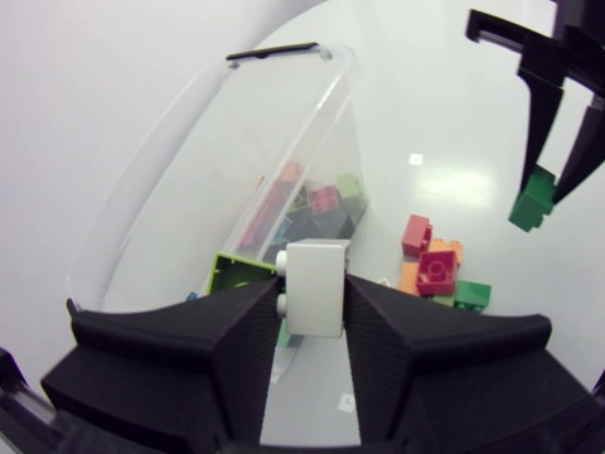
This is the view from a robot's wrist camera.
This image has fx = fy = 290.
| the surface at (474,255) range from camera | 9.8 in |
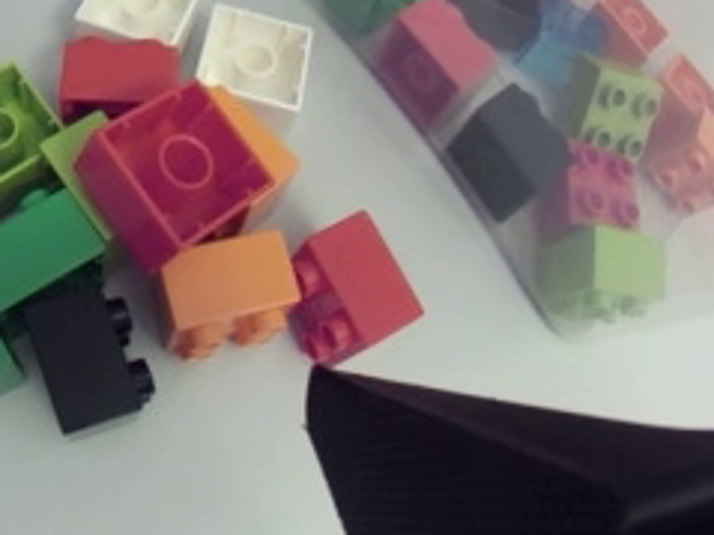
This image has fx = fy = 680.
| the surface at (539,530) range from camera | 2.4 in |
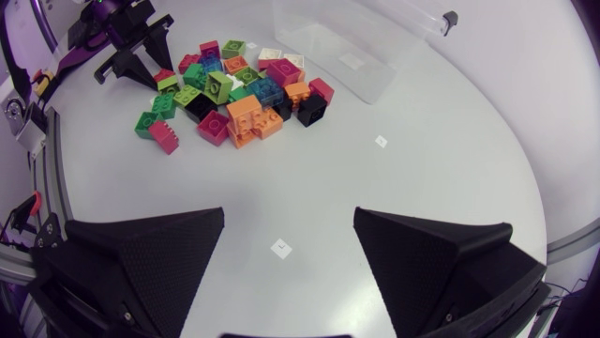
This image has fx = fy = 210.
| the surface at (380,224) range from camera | 3.1 in |
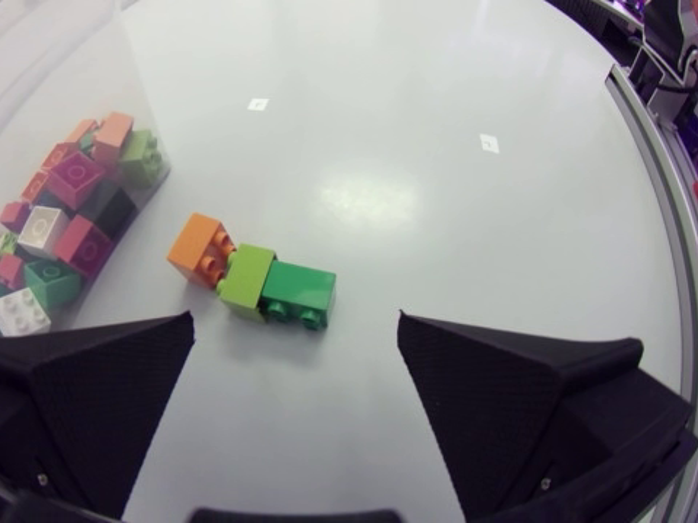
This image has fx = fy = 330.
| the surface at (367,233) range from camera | 7.9 in |
